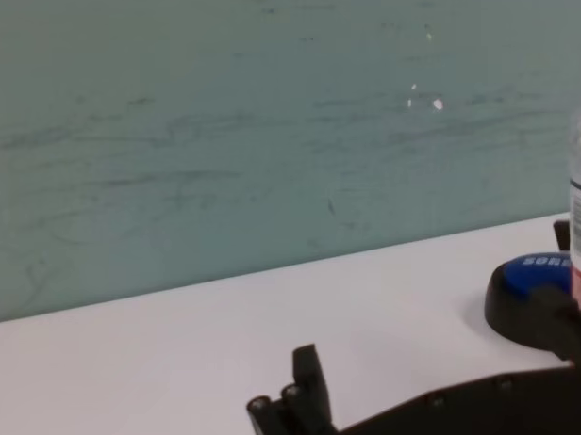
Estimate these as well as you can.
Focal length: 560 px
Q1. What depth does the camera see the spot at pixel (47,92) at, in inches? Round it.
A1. 17 in

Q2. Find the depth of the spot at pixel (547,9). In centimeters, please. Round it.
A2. 50 cm

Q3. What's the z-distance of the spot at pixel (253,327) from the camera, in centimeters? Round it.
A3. 41 cm

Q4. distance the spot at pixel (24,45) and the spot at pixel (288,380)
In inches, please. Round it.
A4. 12 in

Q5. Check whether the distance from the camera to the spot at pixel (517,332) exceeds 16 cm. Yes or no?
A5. yes

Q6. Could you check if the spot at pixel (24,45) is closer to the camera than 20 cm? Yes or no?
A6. no

